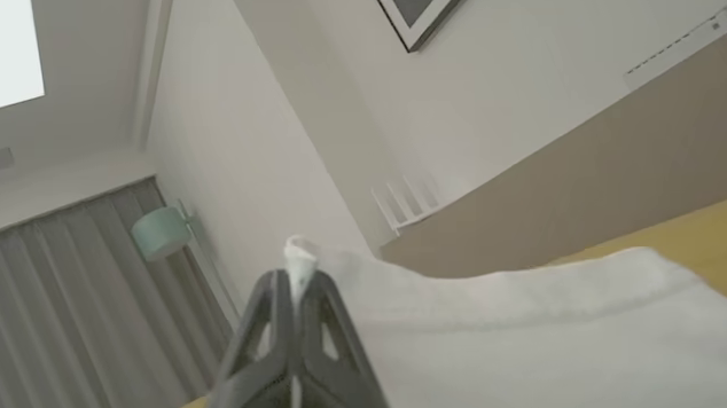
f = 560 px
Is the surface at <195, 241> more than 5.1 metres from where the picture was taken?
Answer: nope
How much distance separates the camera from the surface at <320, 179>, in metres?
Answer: 1.854
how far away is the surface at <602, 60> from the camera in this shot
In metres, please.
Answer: 1.303
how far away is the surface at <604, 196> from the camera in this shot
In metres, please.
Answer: 1.100
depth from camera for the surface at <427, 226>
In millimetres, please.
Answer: 1533
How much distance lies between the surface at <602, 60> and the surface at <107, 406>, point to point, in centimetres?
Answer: 286.5
